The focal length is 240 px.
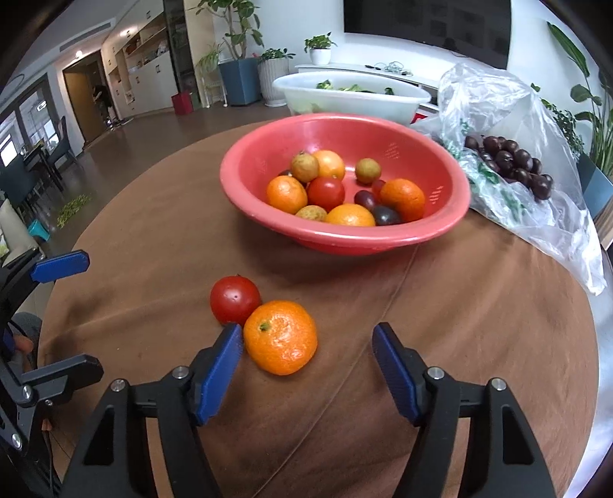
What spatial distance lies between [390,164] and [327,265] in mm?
139

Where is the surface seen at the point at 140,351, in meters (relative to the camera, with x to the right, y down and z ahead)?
(-0.121, 0.062, 0.130)

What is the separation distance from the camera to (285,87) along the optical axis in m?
0.23

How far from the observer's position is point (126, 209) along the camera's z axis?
237 millimetres

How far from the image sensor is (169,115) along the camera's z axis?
2294 millimetres

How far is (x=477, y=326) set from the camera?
0.13m

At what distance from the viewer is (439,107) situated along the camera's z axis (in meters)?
0.19

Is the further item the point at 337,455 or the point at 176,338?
the point at 176,338

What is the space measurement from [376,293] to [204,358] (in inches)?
4.54

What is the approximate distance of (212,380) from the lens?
7.2 cm

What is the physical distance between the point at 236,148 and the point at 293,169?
0.174ft

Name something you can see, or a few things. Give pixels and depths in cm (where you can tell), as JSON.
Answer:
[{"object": "crinkled clear plastic bag", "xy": [498, 115]}, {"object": "translucent white basin", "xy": [356, 100], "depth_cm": 20.8}, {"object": "round table", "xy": [479, 326], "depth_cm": 13.3}, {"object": "red bowl", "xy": [452, 203], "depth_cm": 12.8}]

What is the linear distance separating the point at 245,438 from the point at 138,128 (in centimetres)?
389.4

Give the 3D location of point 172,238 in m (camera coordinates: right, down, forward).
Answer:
(-0.127, -0.025, 0.194)

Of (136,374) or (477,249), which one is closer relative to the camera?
(136,374)

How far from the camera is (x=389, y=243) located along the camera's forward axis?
110 mm

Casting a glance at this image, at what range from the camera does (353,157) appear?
0.770ft

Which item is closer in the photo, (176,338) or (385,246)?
(385,246)
